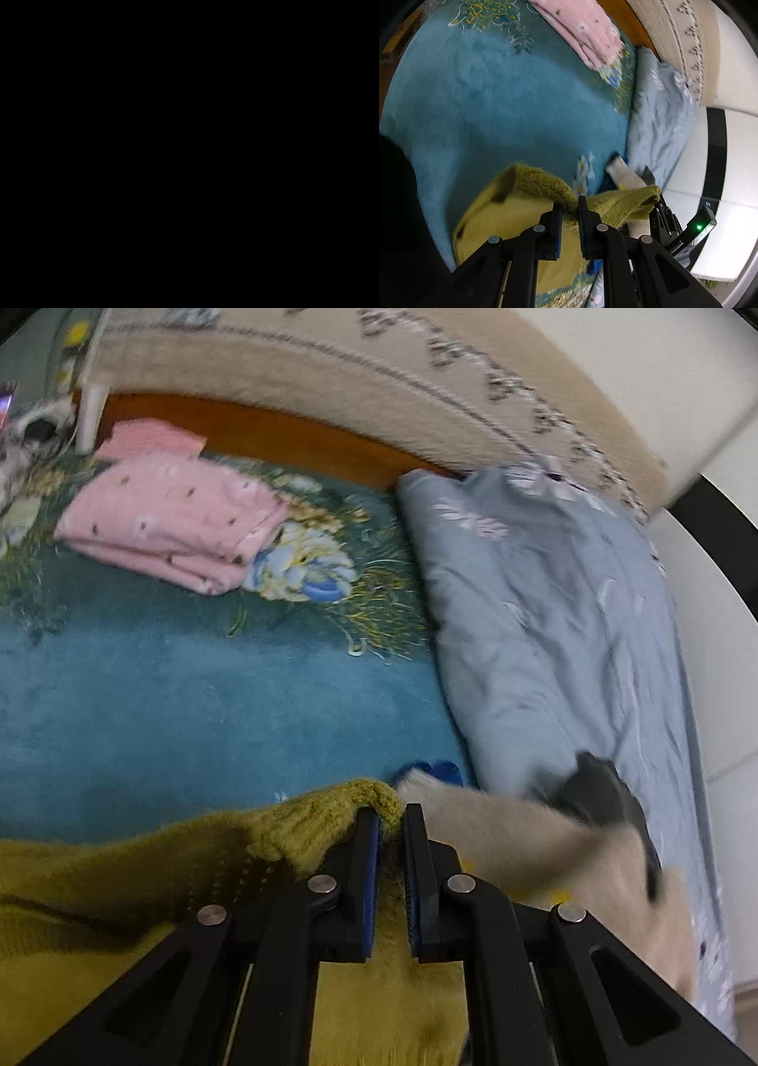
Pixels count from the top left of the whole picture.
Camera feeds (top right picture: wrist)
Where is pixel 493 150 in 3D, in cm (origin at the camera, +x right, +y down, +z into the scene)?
(-13.3, -2.1, 23.7)

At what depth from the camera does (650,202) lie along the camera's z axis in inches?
7.76

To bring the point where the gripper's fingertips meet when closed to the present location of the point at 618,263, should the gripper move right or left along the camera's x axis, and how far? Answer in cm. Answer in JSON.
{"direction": "right", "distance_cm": 2.2}

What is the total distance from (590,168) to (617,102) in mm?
303

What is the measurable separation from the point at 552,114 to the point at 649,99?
582 millimetres

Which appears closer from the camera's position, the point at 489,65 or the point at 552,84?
the point at 489,65

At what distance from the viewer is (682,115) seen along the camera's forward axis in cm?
65.4

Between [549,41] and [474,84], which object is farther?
[549,41]

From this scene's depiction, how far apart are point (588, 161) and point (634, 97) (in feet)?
1.397

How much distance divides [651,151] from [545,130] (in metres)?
0.652

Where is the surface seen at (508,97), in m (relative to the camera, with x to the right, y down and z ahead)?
(-0.112, -0.122, 0.239)

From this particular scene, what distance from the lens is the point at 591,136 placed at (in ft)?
1.436

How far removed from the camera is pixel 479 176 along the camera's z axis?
0.223 metres

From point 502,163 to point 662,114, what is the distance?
0.821 meters

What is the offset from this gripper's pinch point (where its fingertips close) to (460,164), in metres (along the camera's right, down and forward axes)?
(-0.178, -0.031, 0.063)

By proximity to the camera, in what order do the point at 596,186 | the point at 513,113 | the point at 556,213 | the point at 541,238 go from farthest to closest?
the point at 596,186 > the point at 513,113 > the point at 556,213 > the point at 541,238

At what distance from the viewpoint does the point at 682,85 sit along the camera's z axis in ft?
1.971

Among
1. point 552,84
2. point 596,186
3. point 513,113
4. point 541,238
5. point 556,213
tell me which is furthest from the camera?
point 596,186

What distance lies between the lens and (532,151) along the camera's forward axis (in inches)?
11.78

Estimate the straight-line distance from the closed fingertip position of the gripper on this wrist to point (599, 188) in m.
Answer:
0.386

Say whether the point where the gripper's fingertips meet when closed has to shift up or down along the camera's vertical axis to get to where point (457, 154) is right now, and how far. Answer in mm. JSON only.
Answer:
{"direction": "up", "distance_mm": 47}

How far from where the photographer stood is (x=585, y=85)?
38.4cm

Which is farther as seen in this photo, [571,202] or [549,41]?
[549,41]

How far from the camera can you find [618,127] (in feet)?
1.824

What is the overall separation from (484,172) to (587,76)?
0.380 meters

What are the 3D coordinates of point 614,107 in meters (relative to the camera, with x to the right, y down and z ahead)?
(0.182, -0.212, 0.520)

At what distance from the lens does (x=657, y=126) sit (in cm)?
67.5
